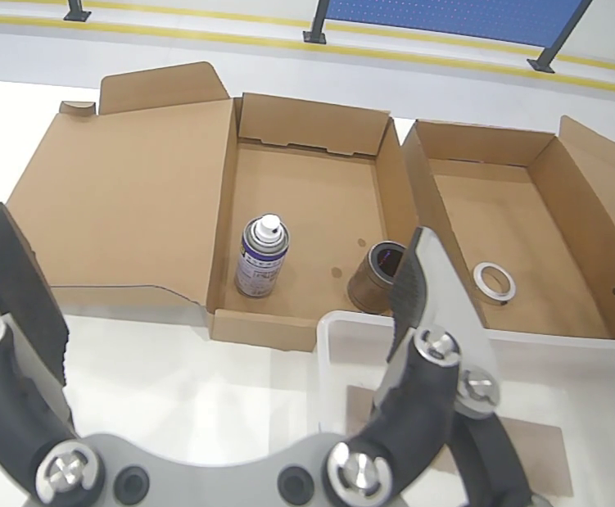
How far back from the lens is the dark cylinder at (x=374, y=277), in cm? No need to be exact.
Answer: About 41cm.
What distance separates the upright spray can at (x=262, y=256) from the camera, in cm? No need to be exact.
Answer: Looks like 36cm.
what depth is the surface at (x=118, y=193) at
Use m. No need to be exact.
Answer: The camera is 0.42m from the surface at (x=118, y=193).
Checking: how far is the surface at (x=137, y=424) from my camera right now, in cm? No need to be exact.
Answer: It's 34cm away.
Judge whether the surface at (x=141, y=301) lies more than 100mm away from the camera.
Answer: Yes
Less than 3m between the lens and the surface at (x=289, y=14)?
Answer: Yes
